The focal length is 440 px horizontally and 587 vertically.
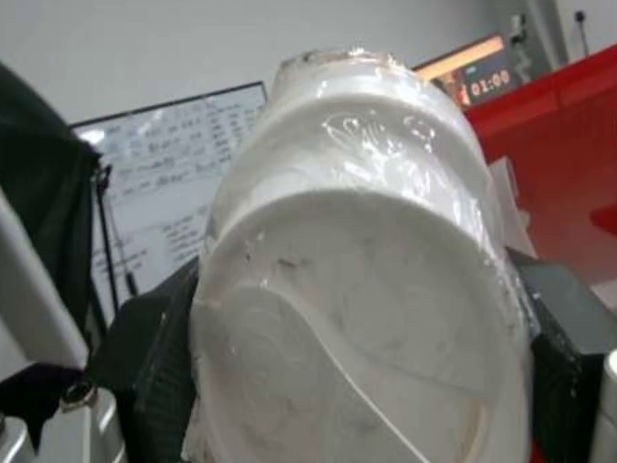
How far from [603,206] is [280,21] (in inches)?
129.69

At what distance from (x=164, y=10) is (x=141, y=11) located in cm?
15.3

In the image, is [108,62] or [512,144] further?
[108,62]

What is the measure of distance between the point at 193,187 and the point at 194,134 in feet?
0.844

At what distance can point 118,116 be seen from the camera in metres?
2.428

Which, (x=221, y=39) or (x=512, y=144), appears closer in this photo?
(x=512, y=144)

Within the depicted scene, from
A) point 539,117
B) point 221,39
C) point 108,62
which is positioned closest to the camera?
point 539,117

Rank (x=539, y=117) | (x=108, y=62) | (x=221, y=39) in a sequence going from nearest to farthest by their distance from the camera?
(x=539, y=117) → (x=108, y=62) → (x=221, y=39)

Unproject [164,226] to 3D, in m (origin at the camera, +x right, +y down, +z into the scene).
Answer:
(-0.824, -0.020, 2.493)

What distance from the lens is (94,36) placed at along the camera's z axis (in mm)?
2487

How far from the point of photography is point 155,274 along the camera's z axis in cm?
242.0

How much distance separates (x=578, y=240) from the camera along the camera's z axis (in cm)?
37.3

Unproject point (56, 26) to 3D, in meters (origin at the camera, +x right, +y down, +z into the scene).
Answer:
(-1.379, -0.842, 2.365)

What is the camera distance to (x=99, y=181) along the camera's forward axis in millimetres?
1235

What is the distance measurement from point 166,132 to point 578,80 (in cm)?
249.6

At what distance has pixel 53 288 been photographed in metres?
0.987

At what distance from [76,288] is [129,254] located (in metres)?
1.338

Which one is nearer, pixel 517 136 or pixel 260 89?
pixel 517 136

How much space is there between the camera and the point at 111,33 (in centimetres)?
255.3

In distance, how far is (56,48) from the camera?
234.8cm

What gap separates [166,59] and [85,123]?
660 mm

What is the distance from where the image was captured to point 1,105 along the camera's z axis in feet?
3.316

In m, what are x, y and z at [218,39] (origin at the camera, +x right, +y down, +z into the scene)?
(-0.620, -0.991, 3.017)
